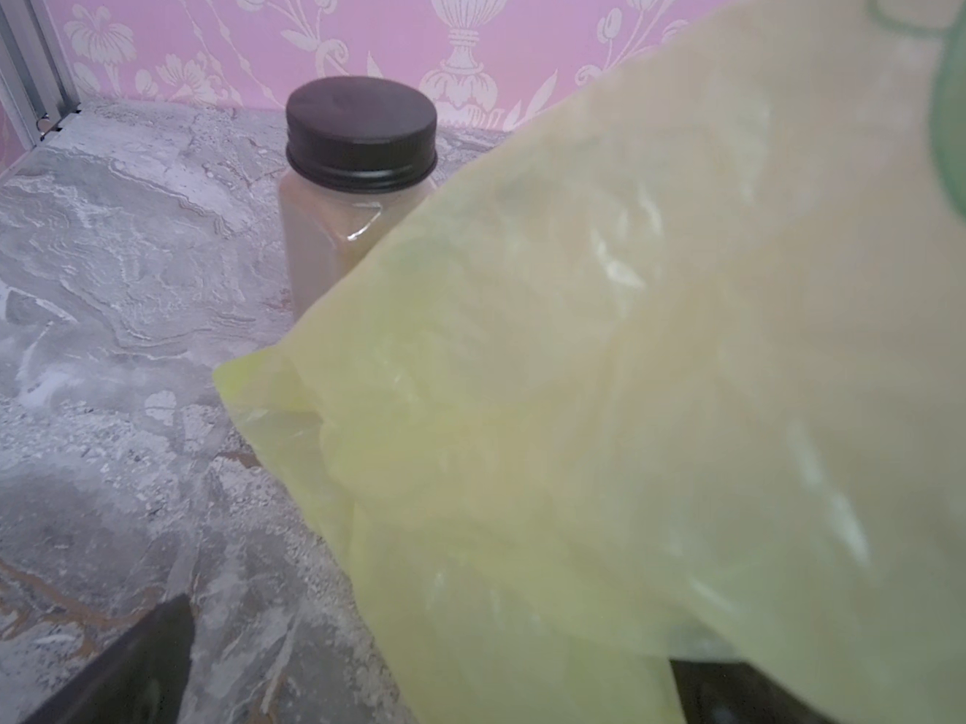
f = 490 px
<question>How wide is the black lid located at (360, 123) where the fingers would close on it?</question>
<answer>4.0cm</answer>
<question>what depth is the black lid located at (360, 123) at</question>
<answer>13.3cm</answer>
